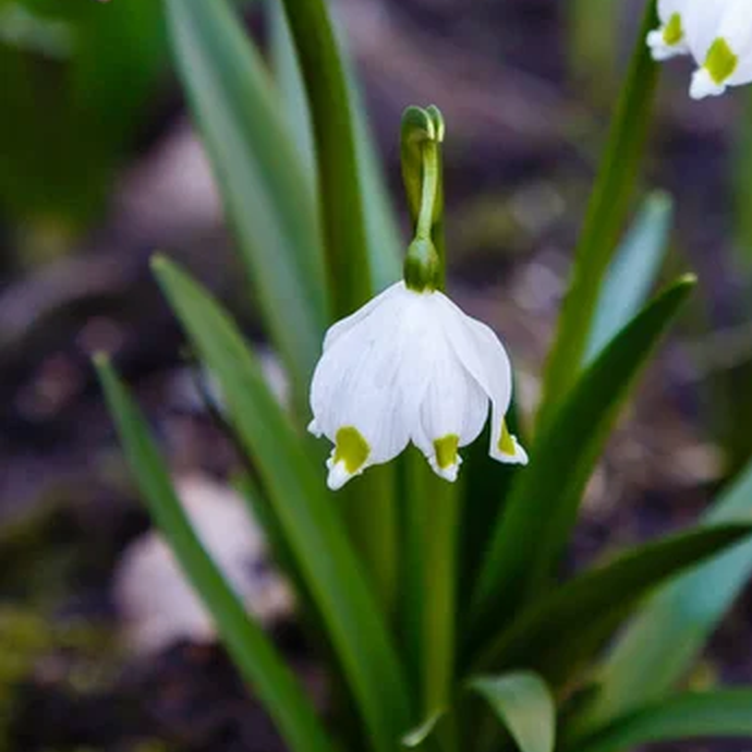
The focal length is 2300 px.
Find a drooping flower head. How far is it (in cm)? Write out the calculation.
Position in the image: (415, 352)
Endpoints: (389, 461), (432, 107)
Size in the image = √((432 − 389)² + (461 − 107)²) = 357 px
Real size ≈ 3.6 cm
Depth = focal length × real size / size in the image = 2300 × 3.6 / 357 = 23.2 cm
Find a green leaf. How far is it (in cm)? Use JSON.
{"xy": [304, 517], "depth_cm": 28.7}
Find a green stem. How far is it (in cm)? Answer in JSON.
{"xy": [334, 205], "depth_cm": 27.6}
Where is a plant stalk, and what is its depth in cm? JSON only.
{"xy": [604, 214], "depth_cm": 27.9}
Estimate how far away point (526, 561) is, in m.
0.29
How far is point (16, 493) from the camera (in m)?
0.39
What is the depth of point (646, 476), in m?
0.41
